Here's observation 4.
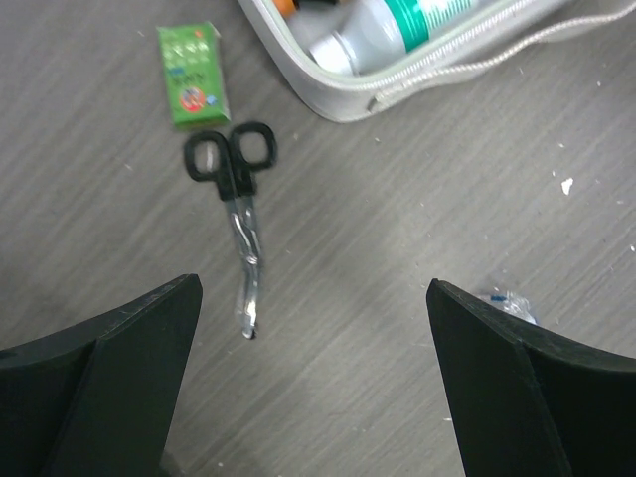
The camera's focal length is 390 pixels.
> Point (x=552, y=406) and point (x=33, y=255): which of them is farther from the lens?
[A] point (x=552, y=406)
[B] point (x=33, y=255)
B
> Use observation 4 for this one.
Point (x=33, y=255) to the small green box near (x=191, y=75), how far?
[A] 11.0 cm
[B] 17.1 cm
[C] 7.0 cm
B
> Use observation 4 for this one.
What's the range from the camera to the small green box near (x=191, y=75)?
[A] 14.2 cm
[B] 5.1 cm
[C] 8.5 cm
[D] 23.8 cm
D
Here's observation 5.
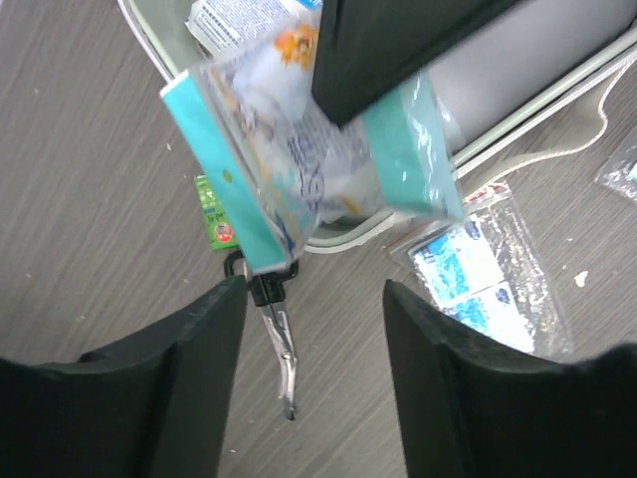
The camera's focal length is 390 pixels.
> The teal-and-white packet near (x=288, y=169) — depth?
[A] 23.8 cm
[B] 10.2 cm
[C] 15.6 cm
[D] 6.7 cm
B
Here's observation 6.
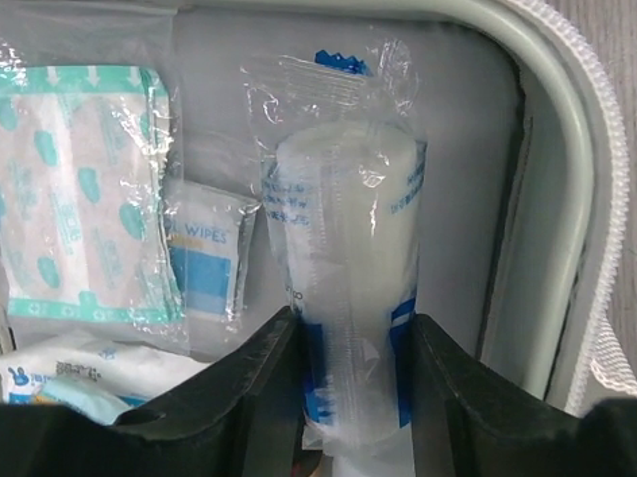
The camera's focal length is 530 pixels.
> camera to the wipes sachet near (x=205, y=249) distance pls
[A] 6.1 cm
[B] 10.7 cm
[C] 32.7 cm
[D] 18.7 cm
D
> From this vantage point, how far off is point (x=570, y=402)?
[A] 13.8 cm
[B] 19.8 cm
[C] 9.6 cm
C
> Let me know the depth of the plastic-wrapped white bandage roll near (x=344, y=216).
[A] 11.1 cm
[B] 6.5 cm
A
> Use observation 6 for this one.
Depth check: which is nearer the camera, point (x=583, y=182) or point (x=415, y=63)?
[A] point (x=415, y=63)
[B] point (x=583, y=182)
B
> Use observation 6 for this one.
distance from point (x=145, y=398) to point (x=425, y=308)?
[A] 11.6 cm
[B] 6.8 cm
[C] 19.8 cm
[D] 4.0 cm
A
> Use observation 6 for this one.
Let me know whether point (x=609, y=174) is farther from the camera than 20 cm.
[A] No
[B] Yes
A
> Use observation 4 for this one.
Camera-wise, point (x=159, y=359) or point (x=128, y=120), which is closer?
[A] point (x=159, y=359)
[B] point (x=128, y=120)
A
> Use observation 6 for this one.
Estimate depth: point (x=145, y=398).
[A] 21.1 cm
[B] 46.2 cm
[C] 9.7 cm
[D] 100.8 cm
A
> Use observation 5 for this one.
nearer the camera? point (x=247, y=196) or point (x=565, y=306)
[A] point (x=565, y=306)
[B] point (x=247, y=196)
B
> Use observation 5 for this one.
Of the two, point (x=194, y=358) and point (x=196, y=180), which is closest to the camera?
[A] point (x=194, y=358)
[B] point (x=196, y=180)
A
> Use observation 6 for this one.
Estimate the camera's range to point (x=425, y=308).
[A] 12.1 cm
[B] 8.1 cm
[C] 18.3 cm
C
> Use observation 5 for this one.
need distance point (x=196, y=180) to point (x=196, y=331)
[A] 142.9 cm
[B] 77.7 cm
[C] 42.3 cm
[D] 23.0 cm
D
